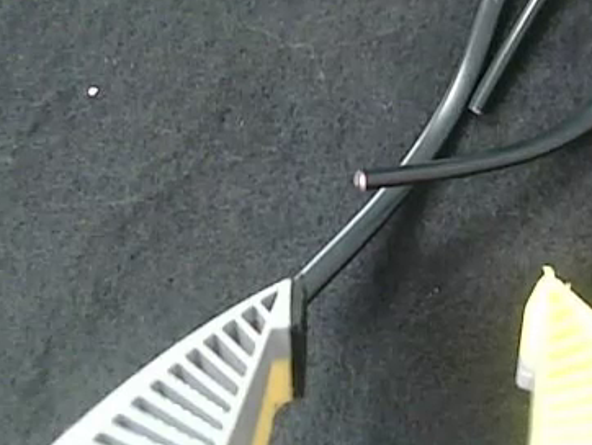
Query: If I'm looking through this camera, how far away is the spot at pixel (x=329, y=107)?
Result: 0.149 meters
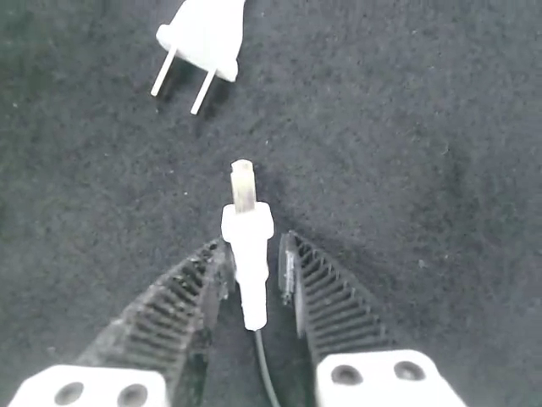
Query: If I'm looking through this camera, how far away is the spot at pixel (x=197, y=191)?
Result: 0.123 meters
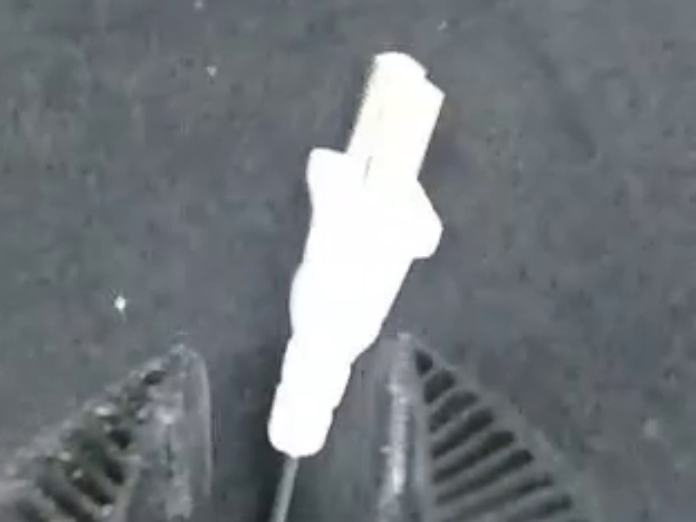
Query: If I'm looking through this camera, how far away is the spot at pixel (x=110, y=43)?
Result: 0.124 meters
